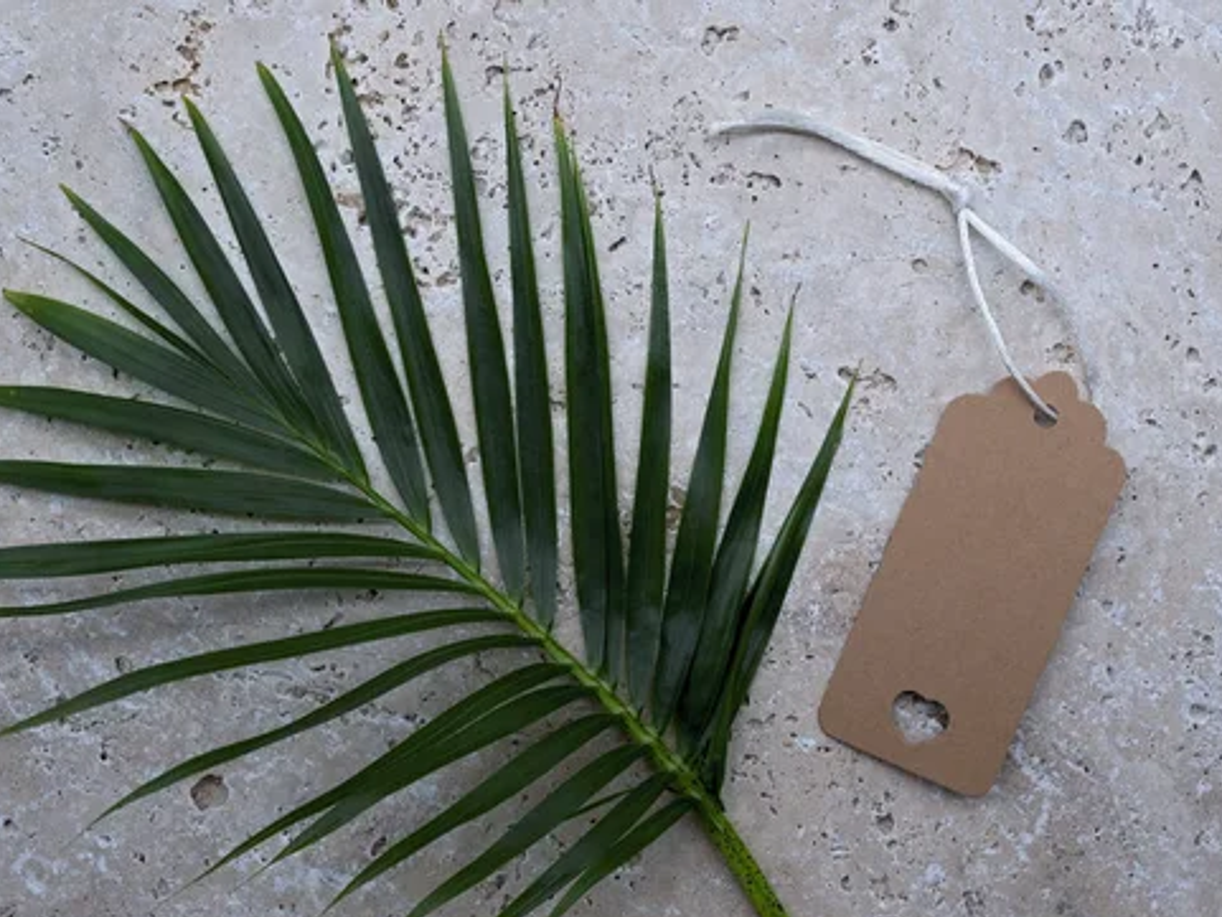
Q: From this vantage point, how far off is the spot at pixel (682, 864)? In cm, please. A rough figure will do.
A: I'd say 55 cm.
Q: Judging from the image, how far is the white string at (926, 181) from the kraft paper gift tag at (976, 582)? In cm, please. A rough figure will do.
A: Roughly 9 cm in a straight line.
Q: Tell me the distance from the viewpoint to the kraft paper gift tag at (976, 582). In cm, please. A rough figure will do.
A: Maybe 54 cm.
Q: How much distance separates the camera from the white string at (926, 181)? In cm, please. A rough figure will do.
A: 55 cm, roughly.
Q: 100 cm: is the spot at pixel (819, 313) farther than that from the camera? Yes or no?
A: No
Q: Estimate the camera's range to the spot at pixel (819, 791). In cm, please. A rough figure will do.
A: It's roughly 55 cm from the lens.
Q: Would the spot at pixel (755, 181) be more than 90 cm from the camera in this shot? Yes or no?
A: No
